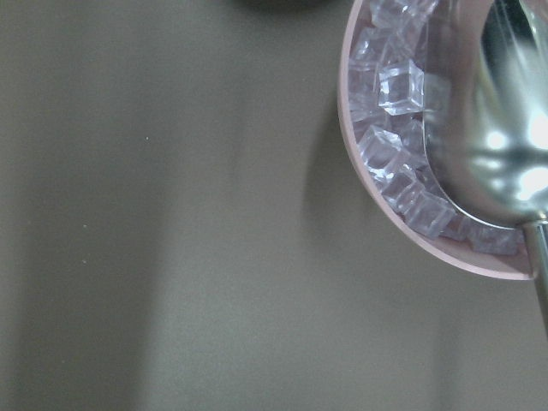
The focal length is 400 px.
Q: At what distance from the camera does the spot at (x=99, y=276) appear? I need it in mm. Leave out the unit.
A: 284
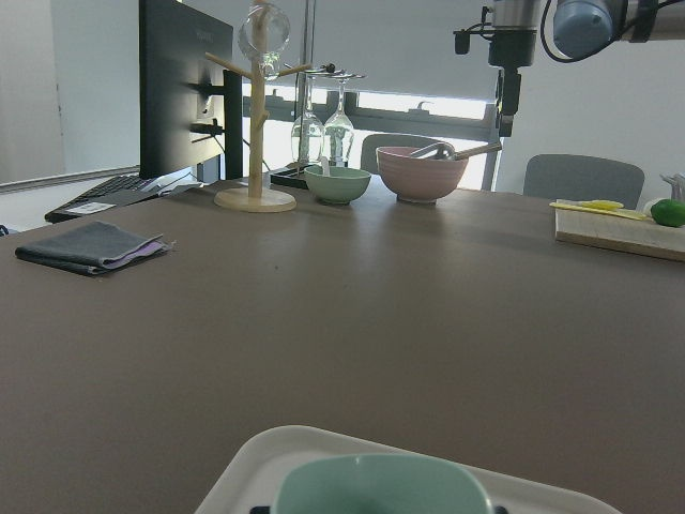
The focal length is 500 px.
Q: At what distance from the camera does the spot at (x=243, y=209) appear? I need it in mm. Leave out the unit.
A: 864
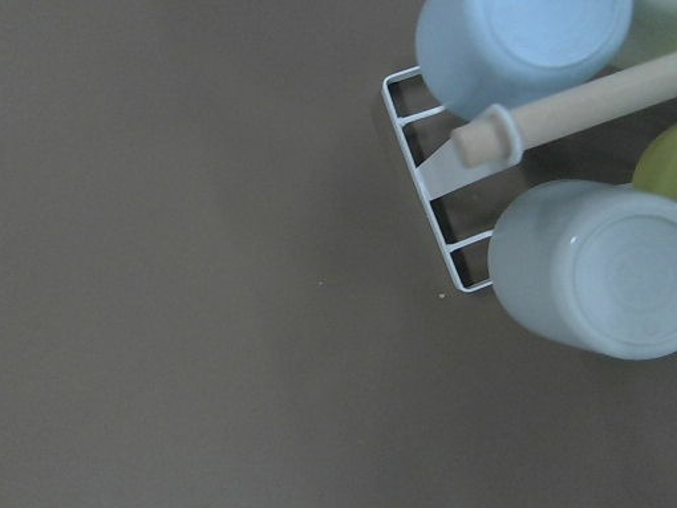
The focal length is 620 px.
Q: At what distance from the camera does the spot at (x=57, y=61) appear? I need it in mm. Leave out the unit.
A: 356
